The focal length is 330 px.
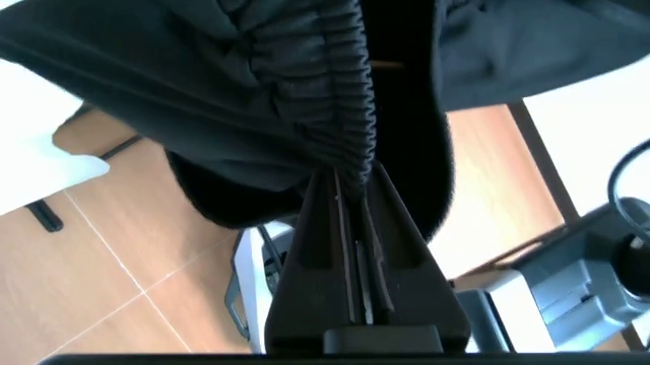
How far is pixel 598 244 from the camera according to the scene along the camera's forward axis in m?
0.429

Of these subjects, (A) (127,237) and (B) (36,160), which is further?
(A) (127,237)

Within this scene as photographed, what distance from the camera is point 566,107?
3.904 ft

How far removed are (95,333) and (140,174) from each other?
556mm

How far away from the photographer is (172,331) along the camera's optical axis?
116.7 cm

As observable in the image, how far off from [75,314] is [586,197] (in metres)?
1.914

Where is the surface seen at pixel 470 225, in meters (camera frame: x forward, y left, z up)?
(1.360, -0.612, -0.174)

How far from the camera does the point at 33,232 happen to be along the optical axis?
1.110m

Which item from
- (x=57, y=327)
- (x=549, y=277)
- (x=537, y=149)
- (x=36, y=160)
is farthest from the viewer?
(x=537, y=149)

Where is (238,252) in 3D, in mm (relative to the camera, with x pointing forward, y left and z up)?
(1073, 266, -224)

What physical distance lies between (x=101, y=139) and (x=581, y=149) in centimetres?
171.4

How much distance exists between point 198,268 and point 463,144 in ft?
3.742

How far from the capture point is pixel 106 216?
1.153 m

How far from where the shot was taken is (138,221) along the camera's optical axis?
1.172 m

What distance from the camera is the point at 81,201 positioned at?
3.741 feet

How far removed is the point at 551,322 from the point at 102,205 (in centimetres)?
128.5

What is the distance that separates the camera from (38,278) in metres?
1.108

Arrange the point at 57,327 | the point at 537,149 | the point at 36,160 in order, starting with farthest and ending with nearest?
the point at 537,149 > the point at 57,327 > the point at 36,160

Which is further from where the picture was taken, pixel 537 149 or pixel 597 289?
pixel 537 149

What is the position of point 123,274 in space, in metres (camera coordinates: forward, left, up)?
(1.154, 0.685, -0.317)

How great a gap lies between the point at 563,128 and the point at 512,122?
20.3 cm

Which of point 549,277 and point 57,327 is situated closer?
point 549,277

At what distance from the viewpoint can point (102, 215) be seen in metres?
1.151
